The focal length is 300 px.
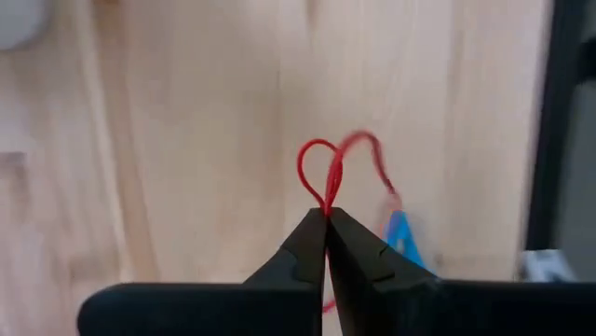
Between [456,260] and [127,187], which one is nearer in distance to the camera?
[127,187]

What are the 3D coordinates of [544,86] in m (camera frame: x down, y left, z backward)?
(-0.047, -0.138, -0.168)

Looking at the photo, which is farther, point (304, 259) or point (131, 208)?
point (131, 208)

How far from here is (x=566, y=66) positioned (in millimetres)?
167

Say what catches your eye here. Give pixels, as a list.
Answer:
- red rubber band [321,168]

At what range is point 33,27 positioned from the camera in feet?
0.461

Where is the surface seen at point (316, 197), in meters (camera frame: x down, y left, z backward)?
(0.015, -0.009, -0.168)

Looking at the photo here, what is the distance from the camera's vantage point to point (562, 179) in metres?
0.181

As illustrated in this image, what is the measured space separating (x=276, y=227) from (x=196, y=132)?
0.068 m

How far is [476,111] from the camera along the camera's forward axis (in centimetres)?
16.8

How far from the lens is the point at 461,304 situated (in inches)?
1.39

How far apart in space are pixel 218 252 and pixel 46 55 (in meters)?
0.131

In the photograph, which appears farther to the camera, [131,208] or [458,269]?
[458,269]

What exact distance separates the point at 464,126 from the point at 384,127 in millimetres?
47

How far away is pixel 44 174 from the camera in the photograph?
0.156m

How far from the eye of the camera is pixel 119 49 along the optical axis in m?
0.147

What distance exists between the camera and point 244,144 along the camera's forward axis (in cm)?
16.2

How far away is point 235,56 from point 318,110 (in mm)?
50
